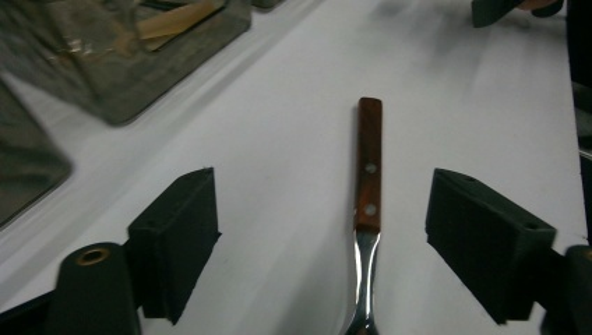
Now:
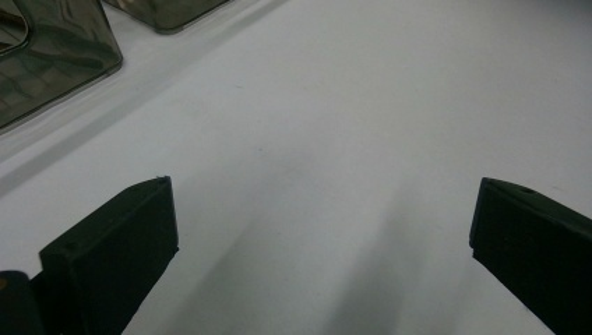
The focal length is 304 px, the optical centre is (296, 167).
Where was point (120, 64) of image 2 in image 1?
[70, 173]
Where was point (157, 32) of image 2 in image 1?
[109, 125]
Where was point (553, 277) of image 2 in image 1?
on the gripper
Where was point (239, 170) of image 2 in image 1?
[206, 288]
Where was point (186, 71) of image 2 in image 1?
[143, 170]
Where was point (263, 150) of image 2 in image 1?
[229, 258]
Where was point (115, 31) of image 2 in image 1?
[63, 128]
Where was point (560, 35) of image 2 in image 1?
[513, 79]
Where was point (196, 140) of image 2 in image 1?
hidden
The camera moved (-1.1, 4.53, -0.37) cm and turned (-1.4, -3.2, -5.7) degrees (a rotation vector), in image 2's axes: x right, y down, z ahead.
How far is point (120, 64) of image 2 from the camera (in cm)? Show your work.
Same point in image 1: (70, 173)
Lens distortion: small
Without the rotation = (70, 173) rotated by (1.4, 3.2, 5.7) degrees = (96, 145)
Shift in y = 145 - 64 = 81 px
Pixels from centre = 145 - 167 = -22 px
Depth = (focal length * move down - pixels from centre * move ahead) / shift = (304 * 4.53 - (-22) * (-0.37)) / 81 = (1377.12 - 8.14) / 81 = 1368.98 / 81 = 16.9 cm
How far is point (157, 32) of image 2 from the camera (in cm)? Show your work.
Same point in image 1: (109, 125)
Lens distortion: small
Without the rotation = (109, 125) rotated by (1.4, 3.2, 5.7) degrees = (136, 102)
Shift in y = 102 - 32 = 70 px
Pixels from centre = 102 - 167 = -65 px
Depth = (focal length * move down - pixels from centre * move ahead) / shift = (304 * 4.53 - (-65) * (-0.37)) / 70 = (1377.12 - 24.05) / 70 = 1353.07 / 70 = 19.3 cm
